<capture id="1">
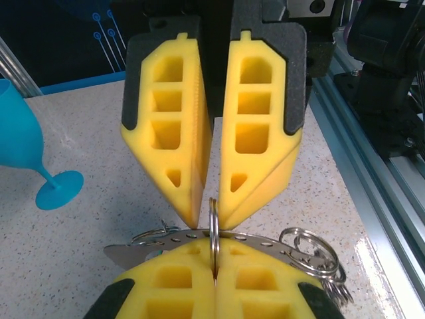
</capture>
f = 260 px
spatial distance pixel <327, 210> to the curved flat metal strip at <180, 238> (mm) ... 233
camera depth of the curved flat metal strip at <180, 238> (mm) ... 110
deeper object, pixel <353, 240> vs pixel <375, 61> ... pixel <375, 61>
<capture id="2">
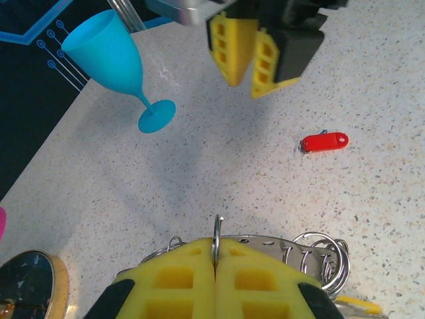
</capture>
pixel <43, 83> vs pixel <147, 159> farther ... pixel <43, 83>
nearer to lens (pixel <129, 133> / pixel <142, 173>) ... pixel <142, 173>
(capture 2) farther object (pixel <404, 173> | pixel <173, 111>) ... pixel <173, 111>
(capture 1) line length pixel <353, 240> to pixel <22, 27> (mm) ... 792
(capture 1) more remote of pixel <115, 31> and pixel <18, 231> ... pixel <115, 31>
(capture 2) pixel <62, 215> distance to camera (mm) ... 402
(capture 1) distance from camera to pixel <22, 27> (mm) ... 606
